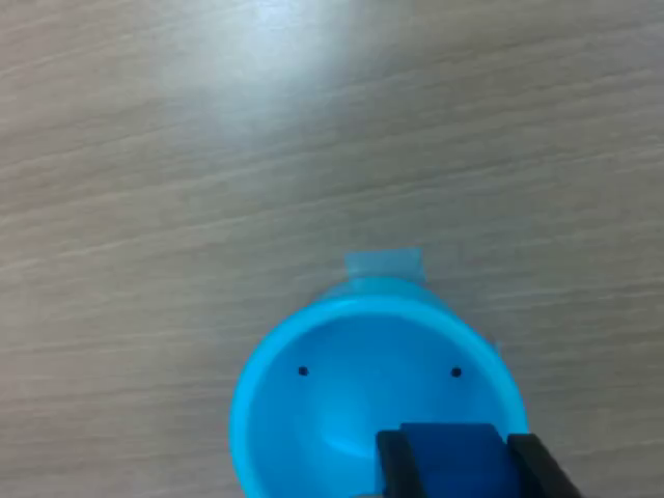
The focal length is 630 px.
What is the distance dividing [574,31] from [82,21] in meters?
0.204

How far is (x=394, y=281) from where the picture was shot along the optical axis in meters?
0.263

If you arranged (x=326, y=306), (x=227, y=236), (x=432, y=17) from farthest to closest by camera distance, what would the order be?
(x=227, y=236)
(x=432, y=17)
(x=326, y=306)

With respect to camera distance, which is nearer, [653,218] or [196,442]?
[653,218]

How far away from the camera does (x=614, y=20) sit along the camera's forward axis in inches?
9.94

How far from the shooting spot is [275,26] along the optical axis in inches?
10.47

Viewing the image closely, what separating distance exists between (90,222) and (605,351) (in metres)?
0.233

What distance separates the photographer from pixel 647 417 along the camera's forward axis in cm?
27.7

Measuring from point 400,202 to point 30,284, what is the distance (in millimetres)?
174

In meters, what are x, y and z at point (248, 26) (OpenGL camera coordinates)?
(-0.034, 0.094, -0.267)

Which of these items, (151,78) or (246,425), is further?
(151,78)

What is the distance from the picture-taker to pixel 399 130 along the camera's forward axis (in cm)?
26.8

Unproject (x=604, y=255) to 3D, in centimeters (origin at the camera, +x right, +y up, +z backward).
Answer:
(11.4, -0.2, -26.8)

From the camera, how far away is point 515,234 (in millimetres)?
270

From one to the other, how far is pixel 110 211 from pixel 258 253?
6.9 centimetres

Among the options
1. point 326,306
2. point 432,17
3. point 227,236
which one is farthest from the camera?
point 227,236

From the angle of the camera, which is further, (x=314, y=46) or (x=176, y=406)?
(x=176, y=406)

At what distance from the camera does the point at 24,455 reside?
1.022 feet

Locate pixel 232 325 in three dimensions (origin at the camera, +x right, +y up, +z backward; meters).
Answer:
(-0.045, -0.034, -0.290)

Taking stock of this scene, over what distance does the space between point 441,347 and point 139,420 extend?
0.479 feet

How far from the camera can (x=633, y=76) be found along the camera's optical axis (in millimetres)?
255

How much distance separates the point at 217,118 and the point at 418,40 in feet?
0.298

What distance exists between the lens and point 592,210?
265 mm
